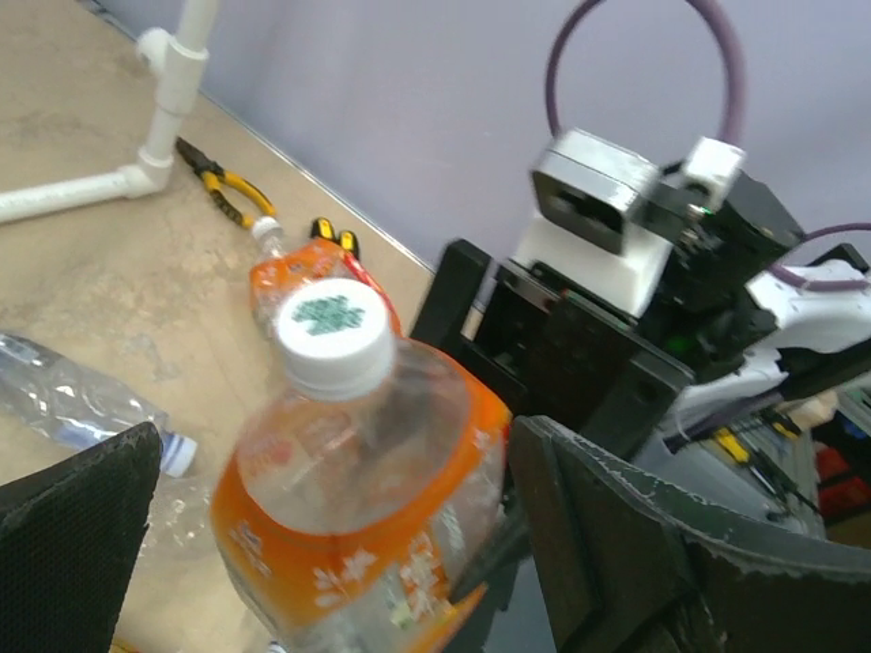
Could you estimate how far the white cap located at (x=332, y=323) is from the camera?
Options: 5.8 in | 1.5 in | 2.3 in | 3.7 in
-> 5.8 in
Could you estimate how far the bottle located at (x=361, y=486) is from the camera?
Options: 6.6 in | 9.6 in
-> 6.6 in
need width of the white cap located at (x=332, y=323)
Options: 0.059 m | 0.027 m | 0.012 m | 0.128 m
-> 0.027 m
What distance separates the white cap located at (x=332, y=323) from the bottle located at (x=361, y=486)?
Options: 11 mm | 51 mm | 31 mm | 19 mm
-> 51 mm
